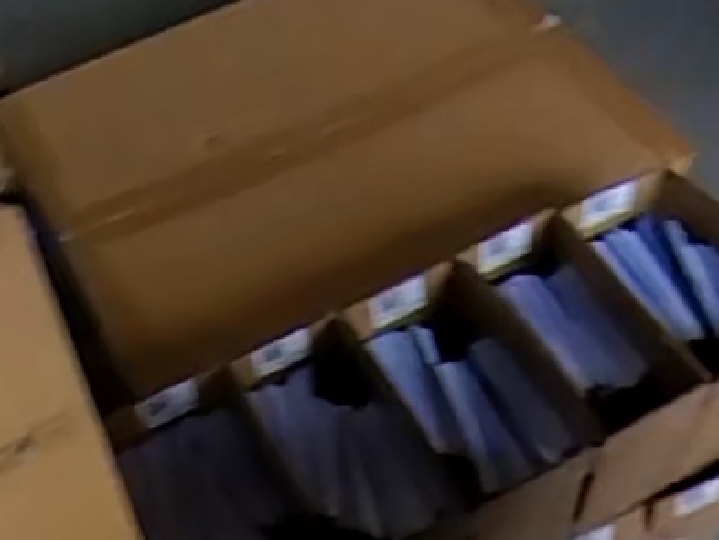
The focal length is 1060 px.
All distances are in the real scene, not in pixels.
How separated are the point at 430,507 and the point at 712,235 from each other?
55.0 cm

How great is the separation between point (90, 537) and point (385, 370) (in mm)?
602

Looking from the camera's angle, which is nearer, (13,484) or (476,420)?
(13,484)

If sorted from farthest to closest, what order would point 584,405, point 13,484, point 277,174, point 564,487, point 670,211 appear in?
point 277,174 > point 670,211 > point 584,405 > point 564,487 > point 13,484

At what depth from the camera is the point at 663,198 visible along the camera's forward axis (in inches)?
51.17

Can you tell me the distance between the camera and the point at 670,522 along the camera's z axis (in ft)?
4.014

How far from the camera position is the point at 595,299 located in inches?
45.02

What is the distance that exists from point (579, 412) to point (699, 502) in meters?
0.273

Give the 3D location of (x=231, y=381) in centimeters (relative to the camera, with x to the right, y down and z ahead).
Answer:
(-12.0, 10.5, 98.8)

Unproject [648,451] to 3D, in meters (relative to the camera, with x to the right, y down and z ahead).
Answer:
(0.278, 0.175, 1.044)

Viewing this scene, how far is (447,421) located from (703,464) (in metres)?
0.338

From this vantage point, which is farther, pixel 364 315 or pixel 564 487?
pixel 364 315

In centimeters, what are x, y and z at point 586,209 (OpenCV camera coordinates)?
(25.9, -6.9, 123.7)

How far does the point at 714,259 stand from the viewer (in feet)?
3.905

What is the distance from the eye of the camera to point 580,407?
1053 mm

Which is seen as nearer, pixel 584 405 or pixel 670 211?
pixel 584 405

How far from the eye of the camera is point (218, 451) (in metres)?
1.002

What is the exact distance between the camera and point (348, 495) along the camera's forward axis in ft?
3.065

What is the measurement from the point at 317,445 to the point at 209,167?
64.0 cm

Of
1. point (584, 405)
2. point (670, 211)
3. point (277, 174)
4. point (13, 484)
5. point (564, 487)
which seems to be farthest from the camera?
point (277, 174)

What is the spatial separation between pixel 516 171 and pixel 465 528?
4.987ft

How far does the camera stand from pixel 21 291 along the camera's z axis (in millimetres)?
534

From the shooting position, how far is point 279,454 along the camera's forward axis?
102.4 cm
